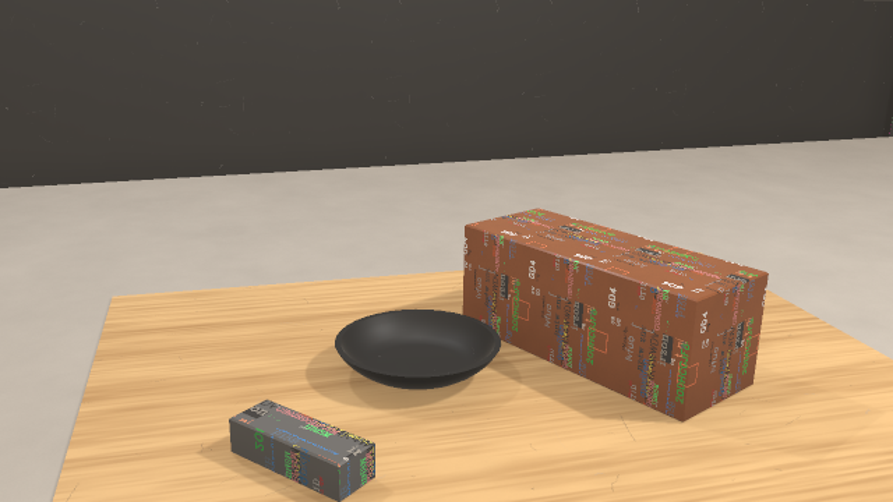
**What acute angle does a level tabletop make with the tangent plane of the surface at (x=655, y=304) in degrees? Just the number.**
90

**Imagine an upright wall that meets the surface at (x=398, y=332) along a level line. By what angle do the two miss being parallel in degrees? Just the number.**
49

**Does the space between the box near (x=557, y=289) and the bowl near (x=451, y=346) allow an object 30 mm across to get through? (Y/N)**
N.

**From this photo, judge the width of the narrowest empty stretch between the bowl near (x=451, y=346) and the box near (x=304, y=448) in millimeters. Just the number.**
45

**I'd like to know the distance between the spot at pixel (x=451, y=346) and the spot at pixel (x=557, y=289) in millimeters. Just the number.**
64

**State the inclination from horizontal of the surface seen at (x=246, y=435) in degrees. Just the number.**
89

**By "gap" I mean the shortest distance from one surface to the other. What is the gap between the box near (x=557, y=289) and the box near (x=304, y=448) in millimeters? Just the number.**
131

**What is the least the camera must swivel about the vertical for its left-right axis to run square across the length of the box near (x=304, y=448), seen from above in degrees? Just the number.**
55

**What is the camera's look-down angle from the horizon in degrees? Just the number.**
18

